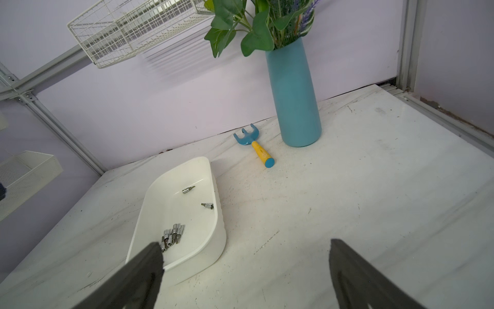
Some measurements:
the plain white plastic storage box at (170, 207) horizontal side vs hand	left
the yellow handle left-right offset	right: 0.054 meters
